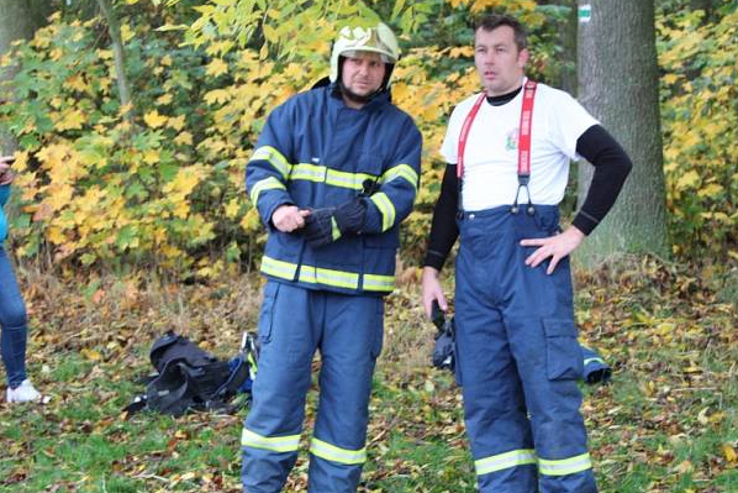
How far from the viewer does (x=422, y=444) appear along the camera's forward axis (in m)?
6.15

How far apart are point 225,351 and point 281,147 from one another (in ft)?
11.6

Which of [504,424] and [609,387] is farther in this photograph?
[609,387]

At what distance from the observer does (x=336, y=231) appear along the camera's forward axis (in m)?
4.59

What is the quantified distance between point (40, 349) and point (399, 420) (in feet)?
10.6

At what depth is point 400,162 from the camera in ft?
16.0

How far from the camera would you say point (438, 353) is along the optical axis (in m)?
5.26

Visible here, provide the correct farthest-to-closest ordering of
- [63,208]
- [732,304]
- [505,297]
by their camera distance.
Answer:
[63,208], [732,304], [505,297]

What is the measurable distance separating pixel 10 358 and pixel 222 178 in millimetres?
3220

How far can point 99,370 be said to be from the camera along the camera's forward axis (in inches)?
310

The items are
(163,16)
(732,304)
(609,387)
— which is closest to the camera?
(609,387)

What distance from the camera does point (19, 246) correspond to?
10204 mm

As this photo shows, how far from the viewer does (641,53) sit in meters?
8.34

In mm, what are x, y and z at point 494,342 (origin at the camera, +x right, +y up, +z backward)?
(513, -394, -4593)

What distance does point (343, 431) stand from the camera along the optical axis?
4860mm

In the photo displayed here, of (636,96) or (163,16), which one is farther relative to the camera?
(163,16)

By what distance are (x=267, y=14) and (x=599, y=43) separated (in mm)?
3103

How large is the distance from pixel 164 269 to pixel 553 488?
5.94 m

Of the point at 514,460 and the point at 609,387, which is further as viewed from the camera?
the point at 609,387

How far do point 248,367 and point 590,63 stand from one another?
11.5ft

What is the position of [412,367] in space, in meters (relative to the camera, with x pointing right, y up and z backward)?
(0.29, -0.80, -7.45)

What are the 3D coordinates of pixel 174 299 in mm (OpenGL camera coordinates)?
(-1606, -439, -9291)

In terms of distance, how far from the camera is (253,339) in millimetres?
6547
